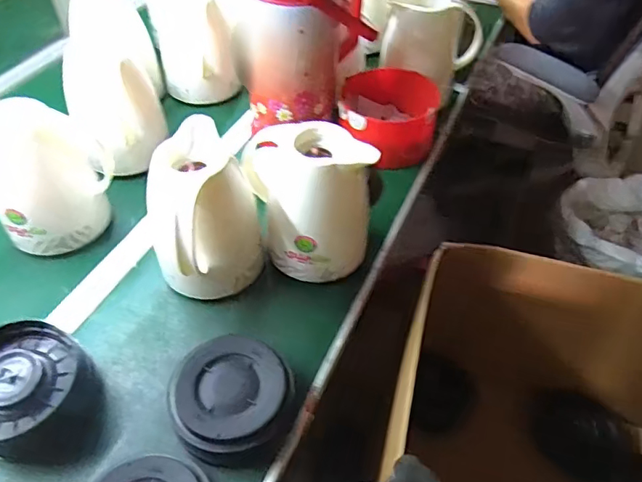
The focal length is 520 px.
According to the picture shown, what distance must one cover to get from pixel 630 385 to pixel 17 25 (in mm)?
1500

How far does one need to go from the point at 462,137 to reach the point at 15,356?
1187 mm

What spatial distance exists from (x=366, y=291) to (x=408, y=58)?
1.574 feet

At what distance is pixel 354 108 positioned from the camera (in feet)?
2.986

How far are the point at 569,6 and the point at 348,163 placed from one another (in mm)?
931

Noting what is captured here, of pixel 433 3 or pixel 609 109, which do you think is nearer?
pixel 433 3

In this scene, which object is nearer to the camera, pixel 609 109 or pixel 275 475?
pixel 275 475

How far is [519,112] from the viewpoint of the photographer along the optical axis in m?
1.406

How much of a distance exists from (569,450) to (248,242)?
699mm

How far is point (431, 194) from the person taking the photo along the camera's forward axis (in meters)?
1.435

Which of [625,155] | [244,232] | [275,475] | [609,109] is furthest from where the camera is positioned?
[625,155]

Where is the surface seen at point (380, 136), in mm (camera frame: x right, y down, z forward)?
(98, -172, 854)

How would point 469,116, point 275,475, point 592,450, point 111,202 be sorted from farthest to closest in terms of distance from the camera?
point 469,116, point 592,450, point 111,202, point 275,475

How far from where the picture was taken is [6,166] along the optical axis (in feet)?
2.114

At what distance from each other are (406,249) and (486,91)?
47.6 centimetres

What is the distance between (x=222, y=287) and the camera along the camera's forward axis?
2.253 ft

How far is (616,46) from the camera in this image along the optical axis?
120.2 centimetres

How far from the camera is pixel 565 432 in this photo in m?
0.926

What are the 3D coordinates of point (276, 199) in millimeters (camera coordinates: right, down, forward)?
(-57, -53, 661)

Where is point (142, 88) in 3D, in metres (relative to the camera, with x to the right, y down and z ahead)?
(-0.277, -0.237, 0.806)

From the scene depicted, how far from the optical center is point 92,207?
2.383 ft

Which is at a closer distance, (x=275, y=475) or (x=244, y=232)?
(x=275, y=475)

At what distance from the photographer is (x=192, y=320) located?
0.686m
